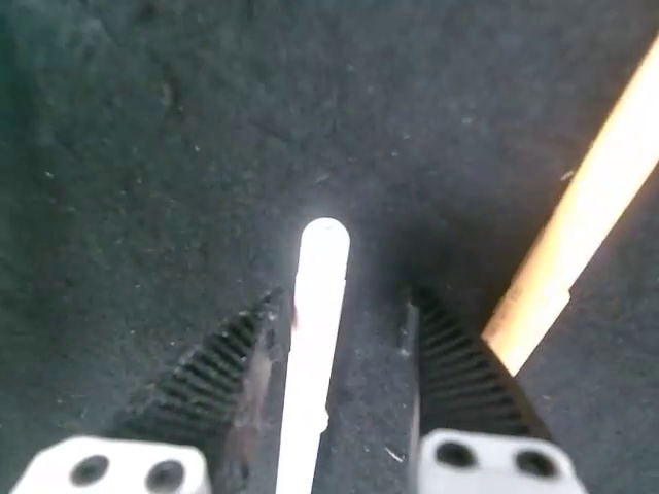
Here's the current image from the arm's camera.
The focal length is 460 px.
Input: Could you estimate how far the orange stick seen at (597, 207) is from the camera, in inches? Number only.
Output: 4.0
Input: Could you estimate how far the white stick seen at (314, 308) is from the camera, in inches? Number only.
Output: 4.9
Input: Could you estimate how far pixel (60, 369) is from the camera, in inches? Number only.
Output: 5.9
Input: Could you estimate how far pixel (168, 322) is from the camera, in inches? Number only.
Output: 5.3
